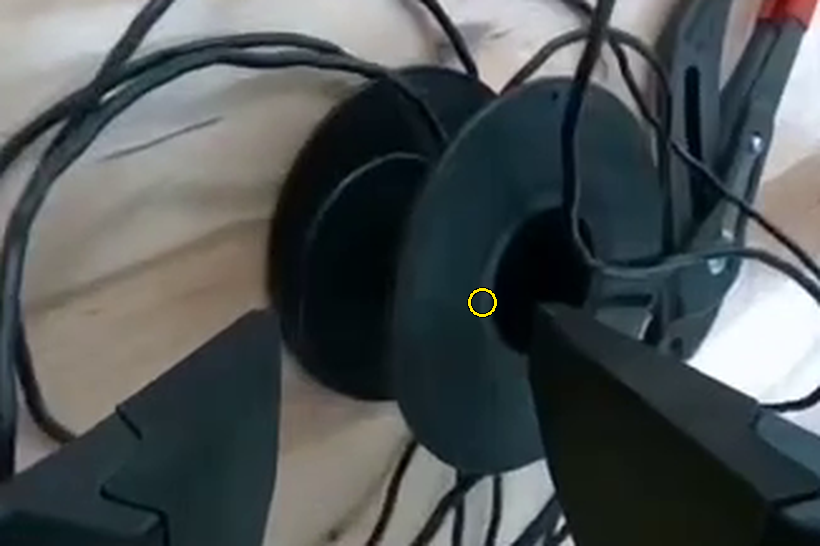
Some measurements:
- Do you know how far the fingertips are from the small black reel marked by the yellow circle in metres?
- I estimate 0.027 m.
